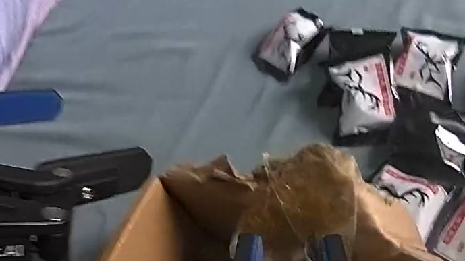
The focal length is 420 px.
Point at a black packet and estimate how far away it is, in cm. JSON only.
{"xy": [298, 32], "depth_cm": 37.2}
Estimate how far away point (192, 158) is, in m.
0.347
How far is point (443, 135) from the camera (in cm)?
27.1
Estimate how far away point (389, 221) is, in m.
0.193
